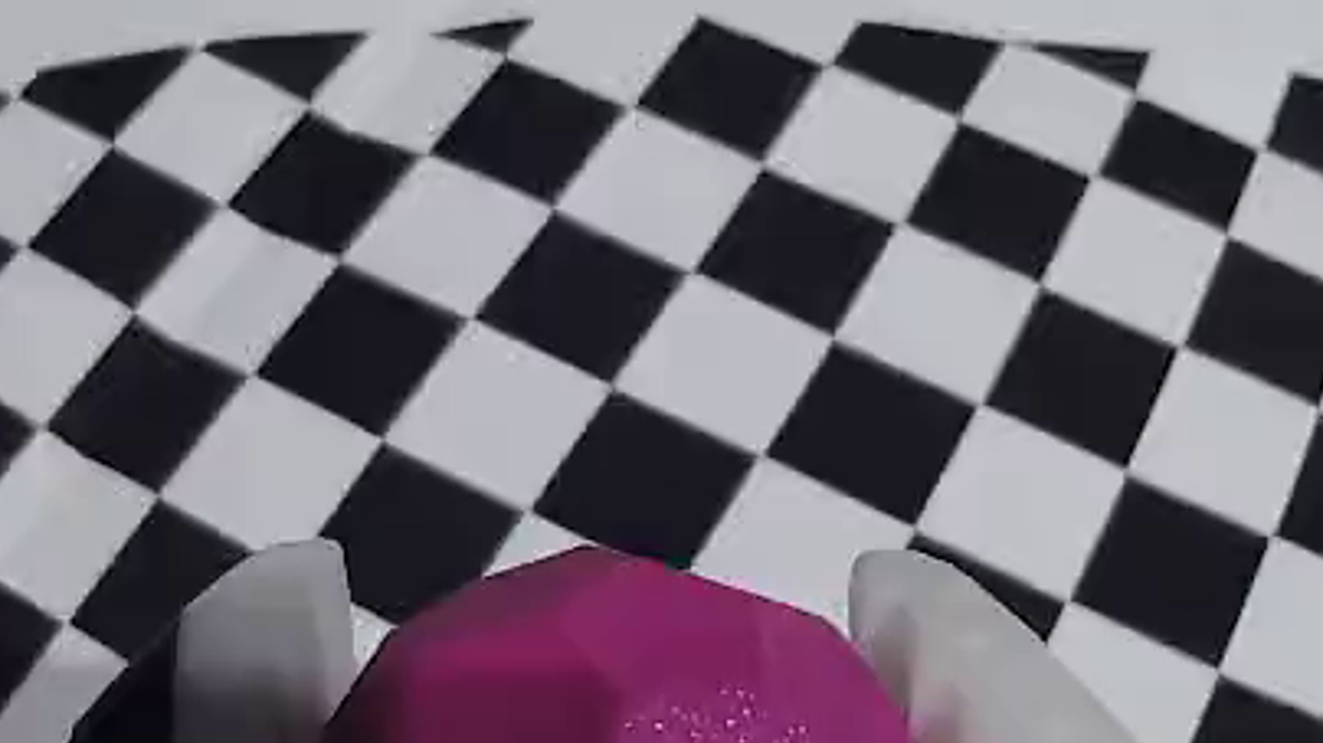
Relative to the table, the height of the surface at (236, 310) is 0.000 m.
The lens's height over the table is 0.185 m.
